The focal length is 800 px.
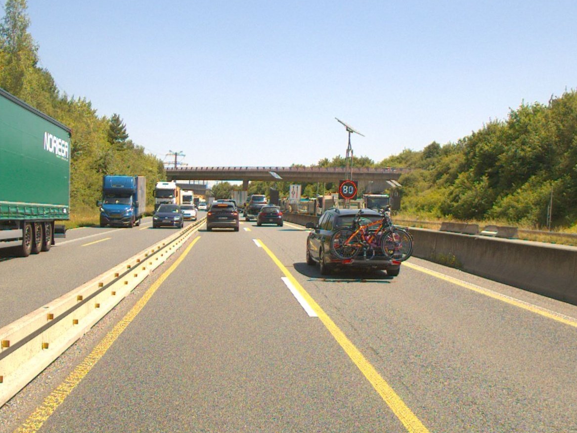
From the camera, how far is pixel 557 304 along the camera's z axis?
43.9 ft

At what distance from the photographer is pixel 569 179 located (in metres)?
69.7

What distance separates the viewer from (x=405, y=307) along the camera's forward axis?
12.4 metres

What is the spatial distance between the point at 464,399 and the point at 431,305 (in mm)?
6211

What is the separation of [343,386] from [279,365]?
3.23 feet

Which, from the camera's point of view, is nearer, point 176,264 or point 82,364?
point 82,364

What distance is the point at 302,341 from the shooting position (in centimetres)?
914

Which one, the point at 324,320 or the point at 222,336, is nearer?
the point at 222,336

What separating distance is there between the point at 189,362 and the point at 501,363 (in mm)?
3101

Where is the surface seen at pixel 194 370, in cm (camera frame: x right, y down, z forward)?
(-88, 137, 745)

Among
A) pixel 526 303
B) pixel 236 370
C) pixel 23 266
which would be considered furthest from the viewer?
pixel 23 266

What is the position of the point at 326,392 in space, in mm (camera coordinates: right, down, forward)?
(312, 1399, 6735)

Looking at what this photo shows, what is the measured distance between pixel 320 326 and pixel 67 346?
11.6 feet

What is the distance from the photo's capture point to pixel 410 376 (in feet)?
24.4

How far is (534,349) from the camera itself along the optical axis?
9.01 meters

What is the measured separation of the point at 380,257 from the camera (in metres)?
16.4

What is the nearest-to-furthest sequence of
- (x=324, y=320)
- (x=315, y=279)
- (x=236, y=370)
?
(x=236, y=370), (x=324, y=320), (x=315, y=279)

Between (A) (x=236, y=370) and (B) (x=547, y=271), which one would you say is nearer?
(A) (x=236, y=370)

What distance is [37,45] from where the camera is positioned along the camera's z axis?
2939 inches

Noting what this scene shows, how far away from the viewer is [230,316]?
1118 centimetres

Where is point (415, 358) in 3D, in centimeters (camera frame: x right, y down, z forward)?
(129, 138, 834)

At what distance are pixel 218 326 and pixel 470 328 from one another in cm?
323

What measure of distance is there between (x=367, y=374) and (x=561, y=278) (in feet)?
28.4
